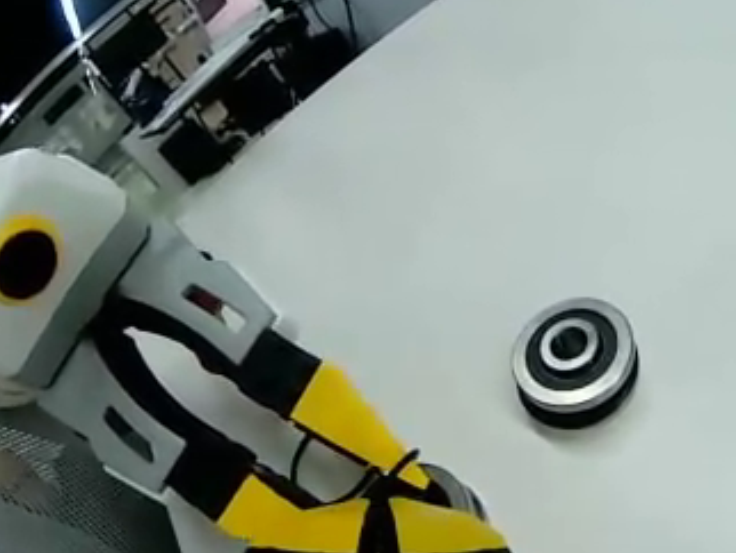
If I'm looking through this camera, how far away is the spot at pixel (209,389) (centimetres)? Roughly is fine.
Roughly 28cm.
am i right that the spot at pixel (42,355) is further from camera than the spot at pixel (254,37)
No.
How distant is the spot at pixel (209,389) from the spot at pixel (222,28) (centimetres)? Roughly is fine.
Roughly 76cm.
